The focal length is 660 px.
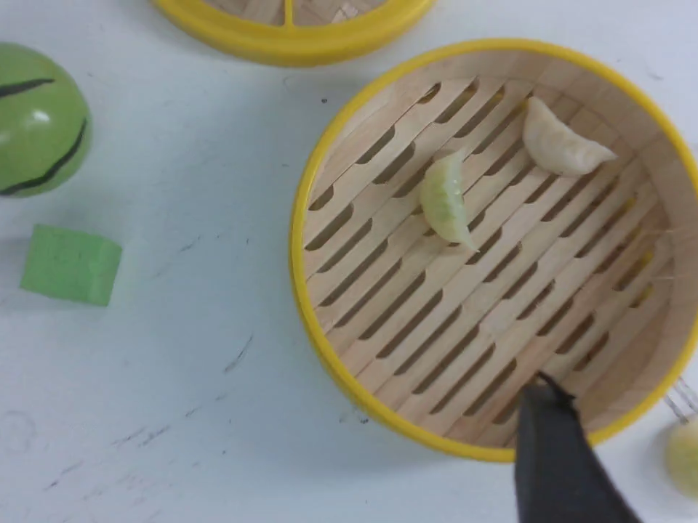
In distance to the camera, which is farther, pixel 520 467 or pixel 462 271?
pixel 462 271

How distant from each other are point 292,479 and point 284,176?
17.7 centimetres

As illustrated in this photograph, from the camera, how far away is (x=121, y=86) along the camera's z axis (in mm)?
404

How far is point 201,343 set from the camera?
1.246 ft

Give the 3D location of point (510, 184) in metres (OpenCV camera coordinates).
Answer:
(0.094, -0.045, 0.378)

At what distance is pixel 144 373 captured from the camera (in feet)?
1.230

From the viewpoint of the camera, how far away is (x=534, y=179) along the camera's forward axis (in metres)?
0.376

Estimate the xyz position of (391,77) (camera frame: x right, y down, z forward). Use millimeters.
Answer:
(22, -97, 346)

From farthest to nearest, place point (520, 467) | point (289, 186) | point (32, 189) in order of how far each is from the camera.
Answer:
point (289, 186) → point (32, 189) → point (520, 467)

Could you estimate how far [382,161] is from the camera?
14.78 inches

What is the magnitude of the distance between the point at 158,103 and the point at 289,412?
0.656ft

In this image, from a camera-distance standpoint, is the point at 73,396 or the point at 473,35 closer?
the point at 73,396

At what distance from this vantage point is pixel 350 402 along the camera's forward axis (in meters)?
0.378

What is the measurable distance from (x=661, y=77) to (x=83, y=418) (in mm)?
419

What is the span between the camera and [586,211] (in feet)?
1.238

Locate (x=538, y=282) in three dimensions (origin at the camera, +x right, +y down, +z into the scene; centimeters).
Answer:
(10.7, 1.2, 36.5)

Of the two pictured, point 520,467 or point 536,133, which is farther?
point 536,133

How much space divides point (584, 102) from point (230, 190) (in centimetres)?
21.2

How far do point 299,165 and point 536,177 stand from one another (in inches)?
5.57

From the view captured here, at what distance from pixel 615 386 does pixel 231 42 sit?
0.951 feet

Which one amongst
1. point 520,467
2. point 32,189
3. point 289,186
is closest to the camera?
point 520,467

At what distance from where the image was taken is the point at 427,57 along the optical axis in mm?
347

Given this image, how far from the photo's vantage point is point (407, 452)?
0.376m
